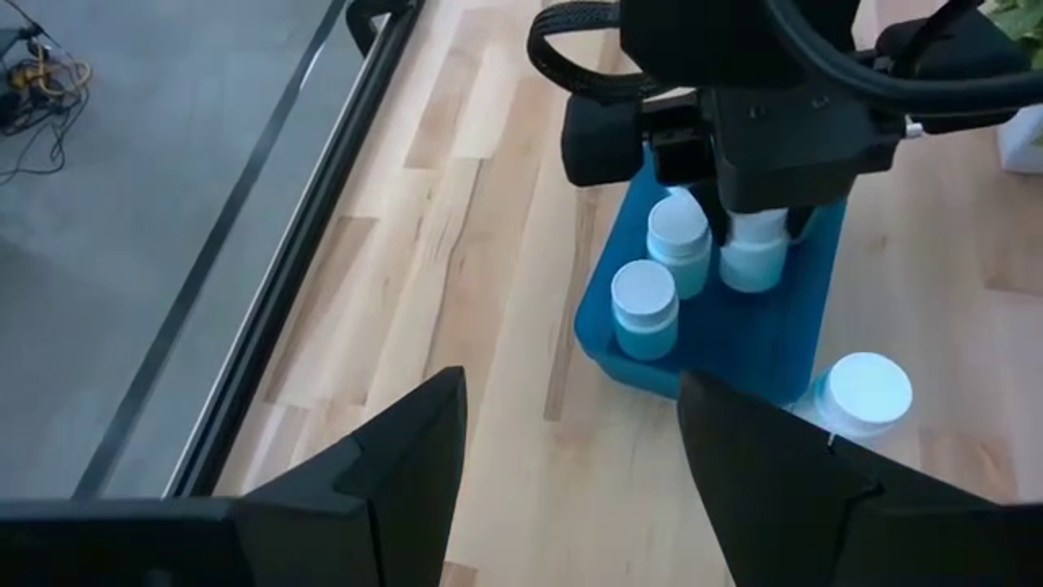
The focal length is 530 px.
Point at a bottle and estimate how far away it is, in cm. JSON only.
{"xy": [646, 304], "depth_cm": 29.5}
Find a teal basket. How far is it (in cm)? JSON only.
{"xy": [747, 341], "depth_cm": 34.6}
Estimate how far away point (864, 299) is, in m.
0.342
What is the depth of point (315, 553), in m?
0.046
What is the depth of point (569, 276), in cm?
39.8
